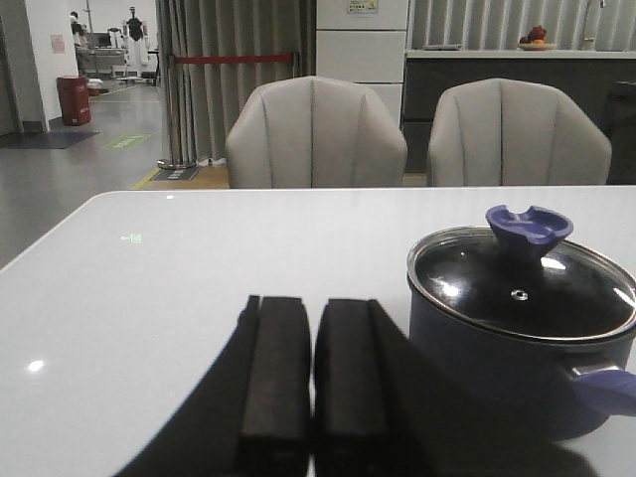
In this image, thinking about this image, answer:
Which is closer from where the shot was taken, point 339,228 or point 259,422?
point 259,422

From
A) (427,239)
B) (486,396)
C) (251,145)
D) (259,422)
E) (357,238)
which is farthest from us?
(251,145)

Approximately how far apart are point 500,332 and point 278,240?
0.41 m

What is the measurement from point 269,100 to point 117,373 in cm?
103.7

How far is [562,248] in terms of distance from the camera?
1.346ft

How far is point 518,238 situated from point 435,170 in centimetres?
95.0

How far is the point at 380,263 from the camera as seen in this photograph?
0.61 meters

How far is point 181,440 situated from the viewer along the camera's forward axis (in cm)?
7.5

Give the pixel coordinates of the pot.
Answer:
(497,373)

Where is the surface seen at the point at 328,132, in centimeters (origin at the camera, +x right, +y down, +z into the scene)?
(2.7, -23.7, 137.9)

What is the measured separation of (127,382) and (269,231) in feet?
1.12

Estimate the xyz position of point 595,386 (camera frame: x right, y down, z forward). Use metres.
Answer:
(0.156, 0.096, 0.277)

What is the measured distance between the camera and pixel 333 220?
0.76 m

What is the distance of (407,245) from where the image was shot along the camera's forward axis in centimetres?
66.8

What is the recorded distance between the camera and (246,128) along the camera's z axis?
129.0cm

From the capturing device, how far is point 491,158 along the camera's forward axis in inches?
54.34

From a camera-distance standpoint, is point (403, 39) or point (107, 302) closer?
point (107, 302)

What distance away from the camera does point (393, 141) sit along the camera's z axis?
129.1 cm
